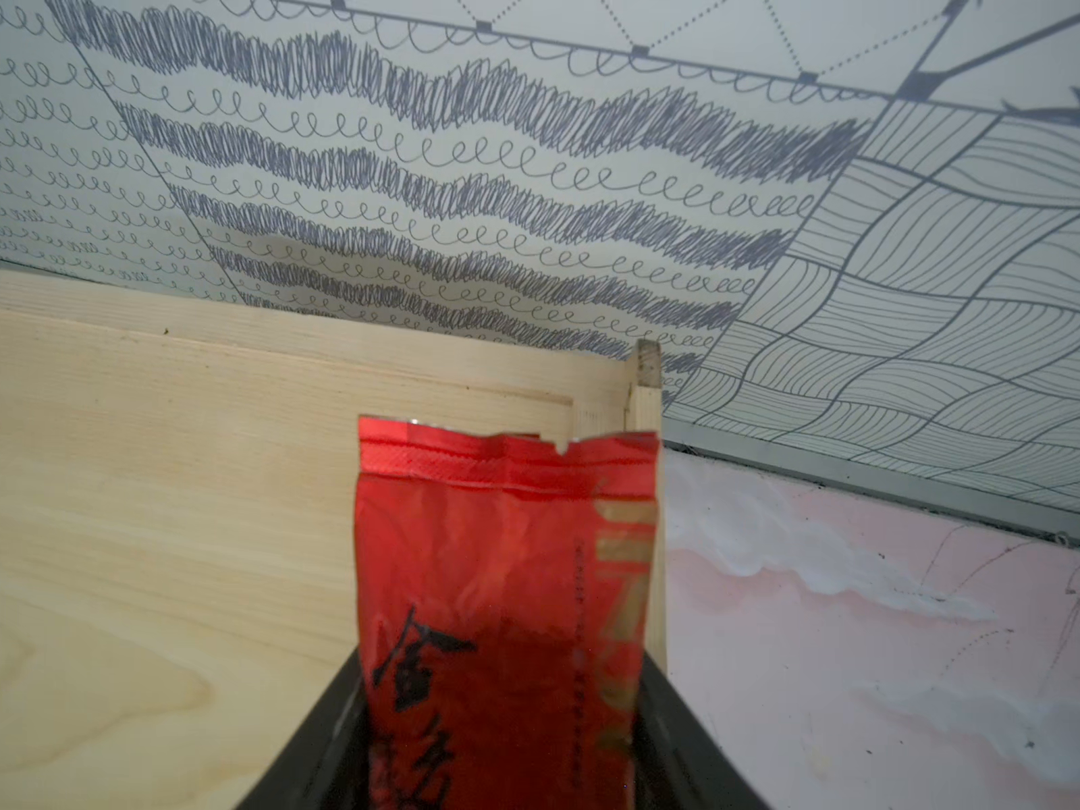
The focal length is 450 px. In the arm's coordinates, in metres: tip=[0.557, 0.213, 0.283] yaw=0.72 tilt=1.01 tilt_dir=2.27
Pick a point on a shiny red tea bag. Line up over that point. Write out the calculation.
Shiny red tea bag: pixel (501, 561)
Going straight down, the gripper lands at: (493, 655)
Error right in the image: about -0.001 m
Error up in the image: about 0.008 m
Image right, in the arm's axes = (cos(yaw), sin(yaw)) = (cos(0.72), sin(0.72)) = (0.752, 0.659)
Image up, in the arm's axes = (-sin(yaw), cos(yaw)) = (-0.659, 0.752)
Move = error right * image right + error up * image up = -0.001 * (0.752, 0.659) + 0.008 * (-0.659, 0.752) = (-0.006, 0.005) m
Target = tip + move = (0.557, 0.213) + (-0.006, 0.005) = (0.551, 0.218) m
Length of the move = sqrt((-0.006)^2 + 0.005^2) = 0.008 m
Already lined up (within 0.02 m)? 0.008 < 0.02, so yes
